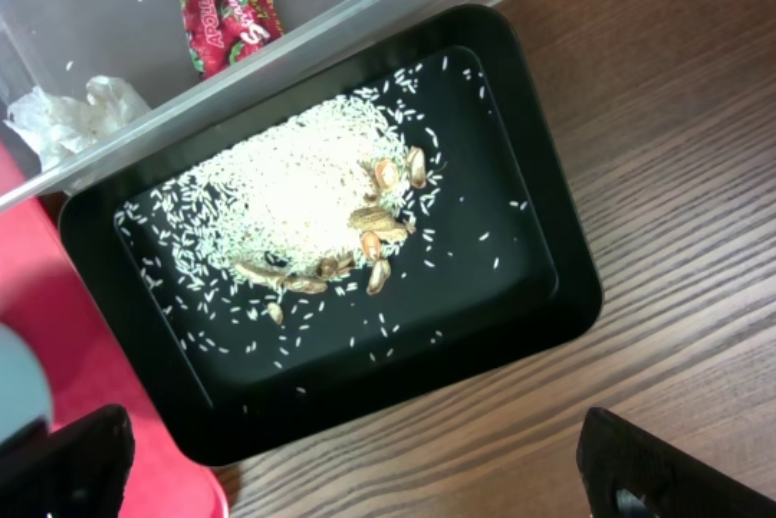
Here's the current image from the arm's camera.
1. What is the lateral distance, with direction, from the gripper tips to the red wrapper at (233,26) in cm? Count right as positive.
-6.9
2. Side of the black tray at (239,405) with respect to the end effector: left or right?
left
3. How far forward must the end effector still travel before its fingertips draw even with the black tray at (239,405) in cm?
17.9
4. What is the forward (approach-axis) distance from the jaw tips to the red wrapper at (233,26) in cm?
21.7
5. In the gripper's frame of reference, is the red wrapper at (233,26) up or down from the jaws' axis, and how much in cm? Use signs: + is down.
-8.1
